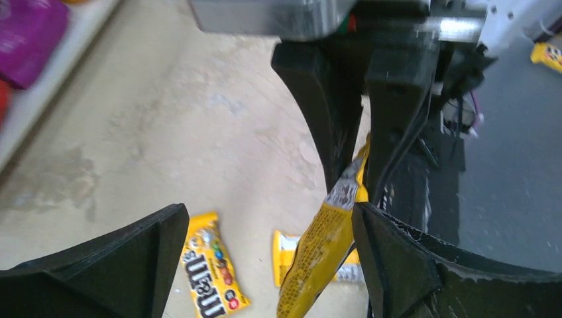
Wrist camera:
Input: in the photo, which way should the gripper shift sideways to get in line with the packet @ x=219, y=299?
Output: Left
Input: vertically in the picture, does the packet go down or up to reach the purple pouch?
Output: Up
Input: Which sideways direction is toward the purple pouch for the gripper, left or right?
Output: Left
